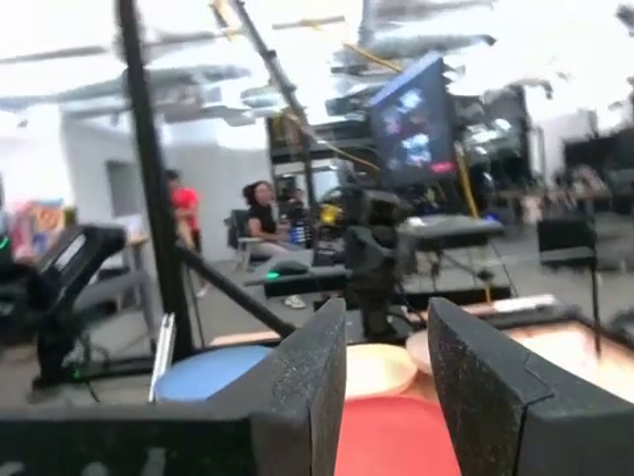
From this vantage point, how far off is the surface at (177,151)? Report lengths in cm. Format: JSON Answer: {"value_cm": 441.0}
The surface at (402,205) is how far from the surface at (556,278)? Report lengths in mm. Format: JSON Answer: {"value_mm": 3304}
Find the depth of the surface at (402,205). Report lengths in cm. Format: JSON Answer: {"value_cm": 62.5}
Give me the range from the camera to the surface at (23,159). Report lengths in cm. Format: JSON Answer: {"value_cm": 380.6}
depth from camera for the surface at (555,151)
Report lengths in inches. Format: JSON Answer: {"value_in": 159.2}
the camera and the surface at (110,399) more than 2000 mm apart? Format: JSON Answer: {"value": false}
